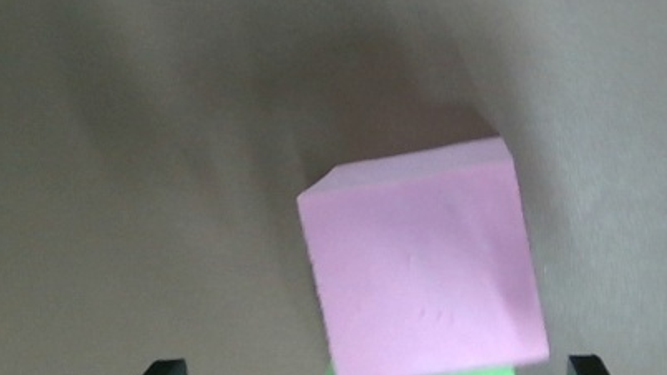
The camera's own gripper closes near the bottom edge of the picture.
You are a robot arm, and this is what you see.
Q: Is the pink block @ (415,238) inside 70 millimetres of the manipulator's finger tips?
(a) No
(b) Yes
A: b
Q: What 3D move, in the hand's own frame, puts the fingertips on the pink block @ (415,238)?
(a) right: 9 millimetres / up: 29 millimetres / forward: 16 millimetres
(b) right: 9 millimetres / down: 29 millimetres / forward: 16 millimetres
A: a
